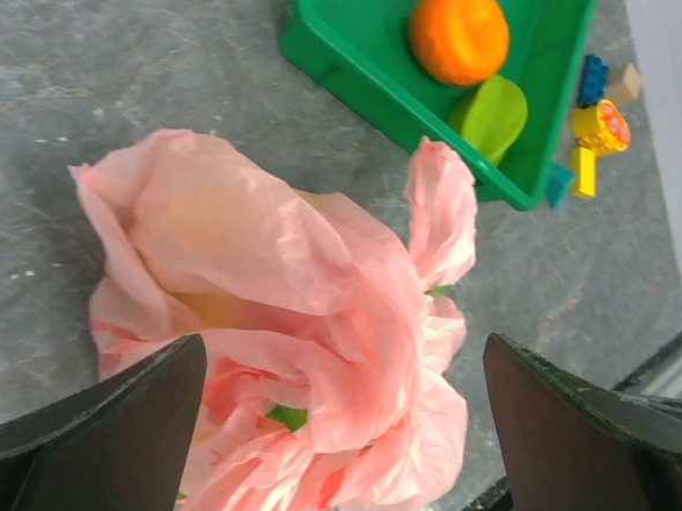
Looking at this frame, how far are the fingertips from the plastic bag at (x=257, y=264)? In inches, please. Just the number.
3
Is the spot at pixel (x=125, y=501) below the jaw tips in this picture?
yes
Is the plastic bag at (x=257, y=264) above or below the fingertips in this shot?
above
